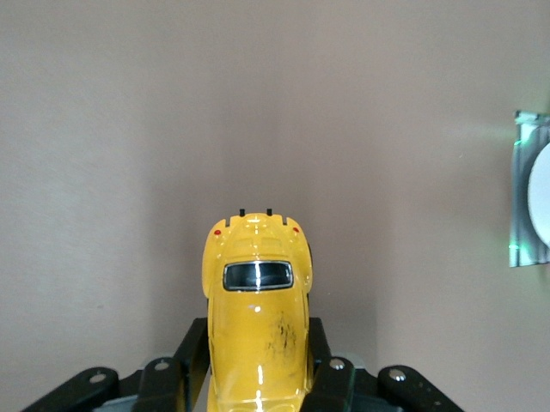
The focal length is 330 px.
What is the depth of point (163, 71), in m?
0.26
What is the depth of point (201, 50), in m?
0.27
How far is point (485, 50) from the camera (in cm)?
38.5
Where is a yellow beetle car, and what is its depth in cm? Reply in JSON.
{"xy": [256, 257], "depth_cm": 12.5}
